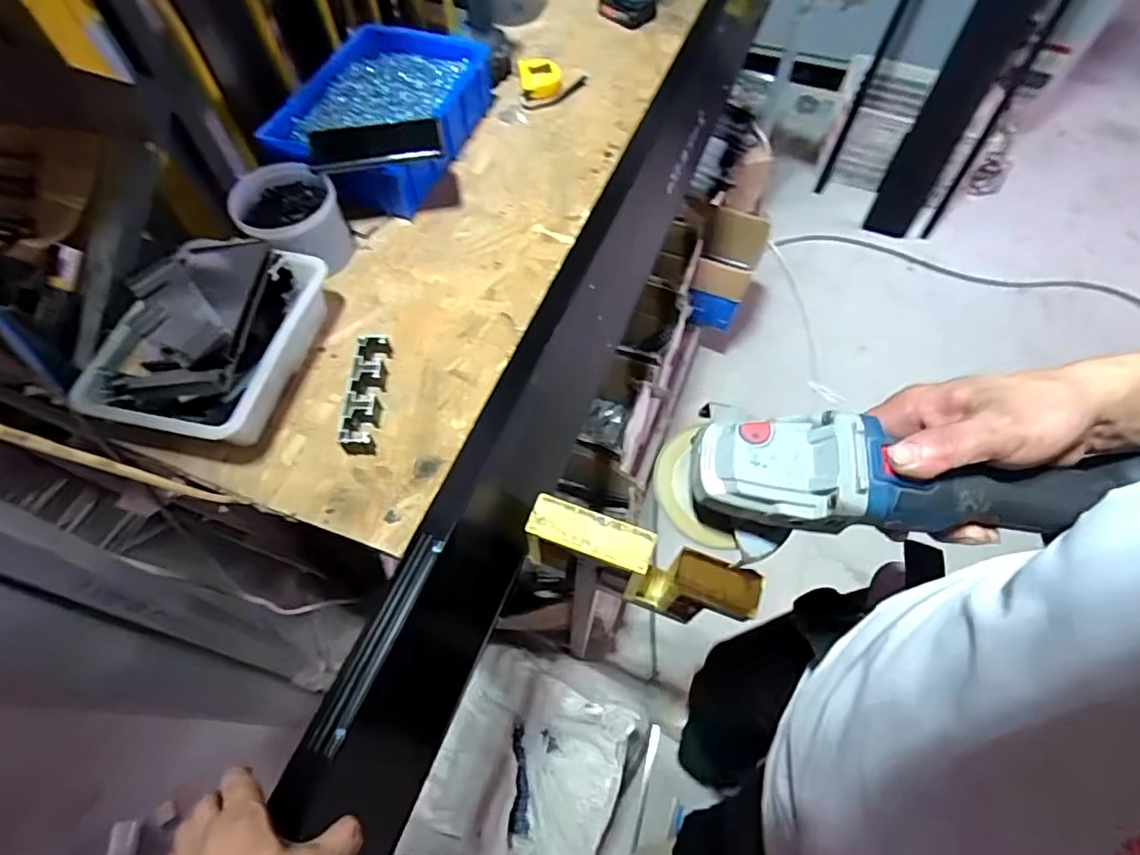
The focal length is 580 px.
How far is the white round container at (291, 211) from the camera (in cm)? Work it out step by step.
Edge pixels: (230, 190), (355, 248)
True size ≈ 17.0 cm
Size in the image = √((355 - 230)² + (248 - 190)²) = 138 px
Distance = focal length · true size / size in the image = 580 · 17.0 / 138 = 71.4 cm
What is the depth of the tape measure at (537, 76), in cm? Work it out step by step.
Edge pixels: (518, 79), (562, 79)
True size ≈ 6.8 cm
Size in the image = 562 - 518 = 44 px
Distance = focal length · true size / size in the image = 580 · 6.8 / 44 = 89.6 cm
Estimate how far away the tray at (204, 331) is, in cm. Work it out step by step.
Edge pixels: (260, 242), (151, 430)
True size ≈ 23.0 cm
Size in the image = √((260 - 151)² + (430 - 242)²) = 217 px
Distance = focal length · true size / size in the image = 580 · 23.0 / 217 = 61.5 cm
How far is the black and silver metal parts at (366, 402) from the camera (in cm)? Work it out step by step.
Edge pixels: (376, 334), (355, 455)
True size ≈ 13.2 cm
Size in the image = √((376 - 355)² + (455 - 334)²) = 123 px
Distance = focal length · true size / size in the image = 580 · 13.2 / 123 = 62.2 cm
